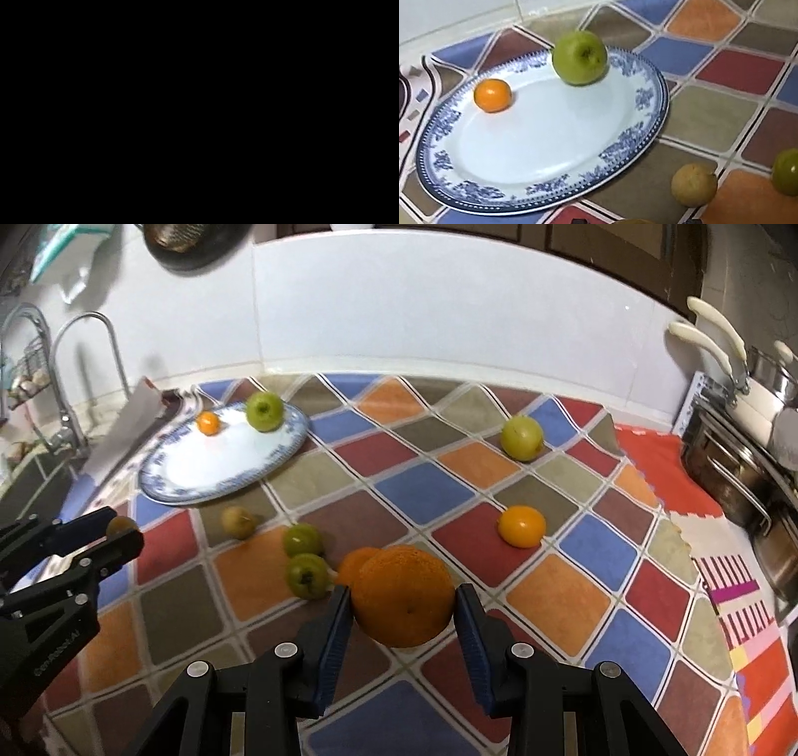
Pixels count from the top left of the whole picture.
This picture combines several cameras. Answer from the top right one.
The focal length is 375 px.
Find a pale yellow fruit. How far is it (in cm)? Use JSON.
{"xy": [694, 183], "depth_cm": 21.0}
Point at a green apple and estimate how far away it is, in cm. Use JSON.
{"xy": [580, 57], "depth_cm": 31.7}
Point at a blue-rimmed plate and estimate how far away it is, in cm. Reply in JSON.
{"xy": [639, 122], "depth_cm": 27.4}
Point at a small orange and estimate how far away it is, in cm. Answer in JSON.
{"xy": [492, 94], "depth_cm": 31.6}
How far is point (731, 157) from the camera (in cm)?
25.0
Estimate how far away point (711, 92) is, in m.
0.311
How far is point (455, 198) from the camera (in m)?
0.234
